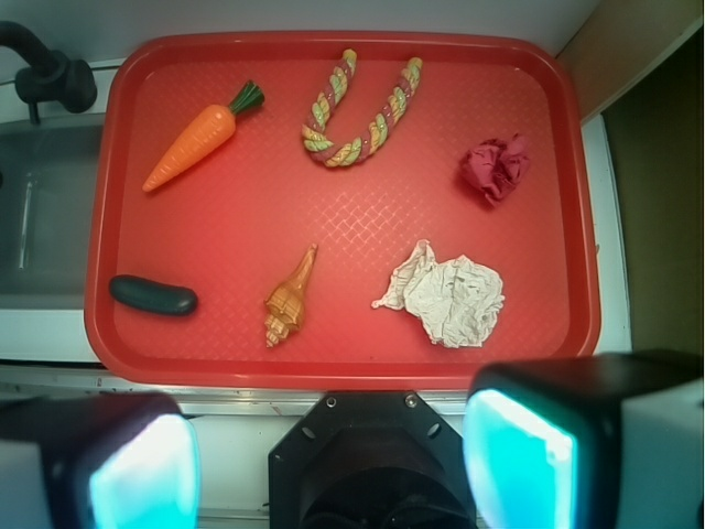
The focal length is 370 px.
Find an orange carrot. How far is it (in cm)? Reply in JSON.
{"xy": [195, 142], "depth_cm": 28.4}
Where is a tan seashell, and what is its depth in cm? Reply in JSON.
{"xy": [290, 299], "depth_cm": 26.3}
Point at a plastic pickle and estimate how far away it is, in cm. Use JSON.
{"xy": [153, 297], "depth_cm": 26.9}
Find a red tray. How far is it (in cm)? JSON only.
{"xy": [562, 220], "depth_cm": 29.6}
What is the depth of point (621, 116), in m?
0.296
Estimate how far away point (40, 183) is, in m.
0.308
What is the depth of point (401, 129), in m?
0.301
